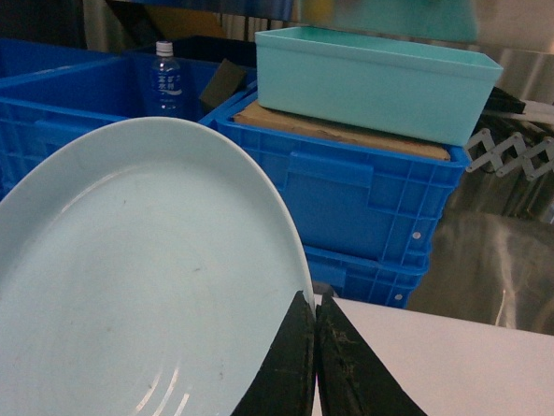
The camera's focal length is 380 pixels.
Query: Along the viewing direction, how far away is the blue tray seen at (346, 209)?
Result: 19.5 in
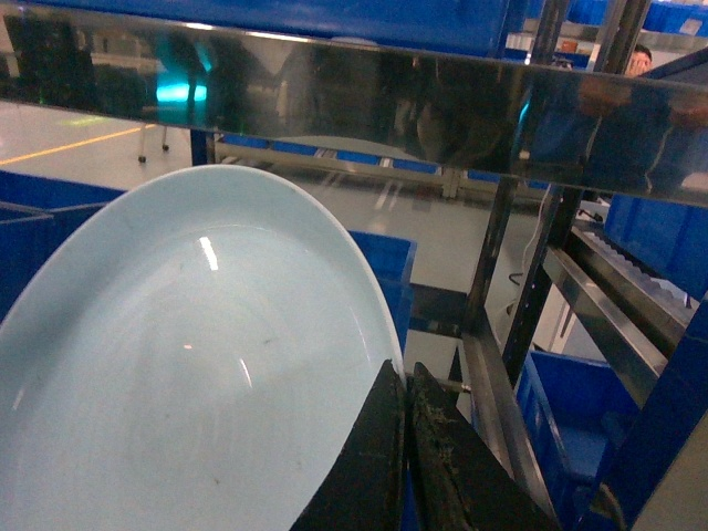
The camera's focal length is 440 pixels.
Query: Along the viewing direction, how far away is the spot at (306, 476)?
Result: 4.7 in
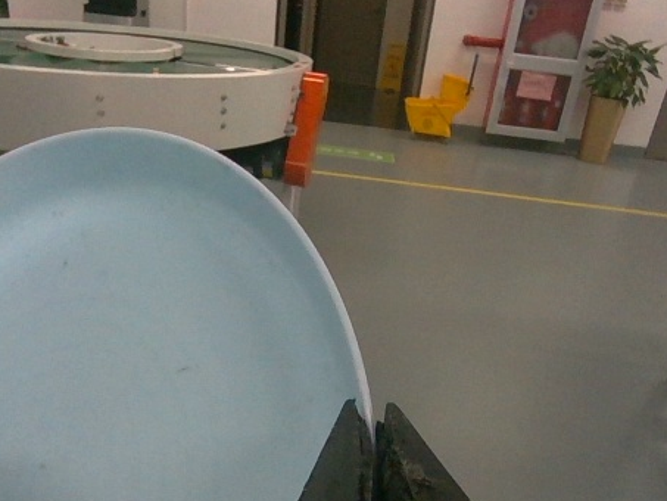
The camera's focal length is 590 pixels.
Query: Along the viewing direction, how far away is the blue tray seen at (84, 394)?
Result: 5.8 in
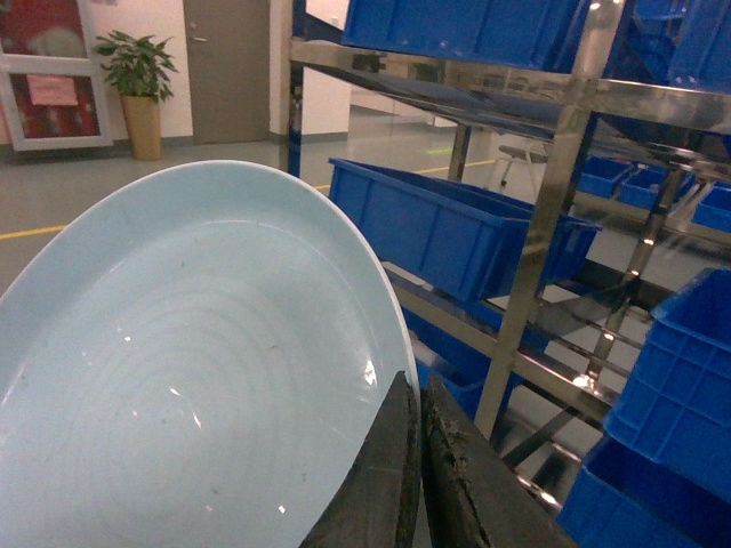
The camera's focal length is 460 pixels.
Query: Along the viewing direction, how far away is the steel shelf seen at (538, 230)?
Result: 26.6 in
